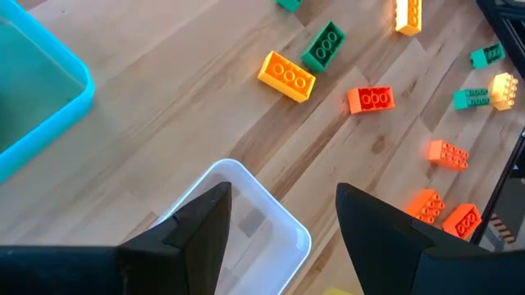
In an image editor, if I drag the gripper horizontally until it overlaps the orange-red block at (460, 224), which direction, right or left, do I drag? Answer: right
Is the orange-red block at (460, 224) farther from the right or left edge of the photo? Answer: left
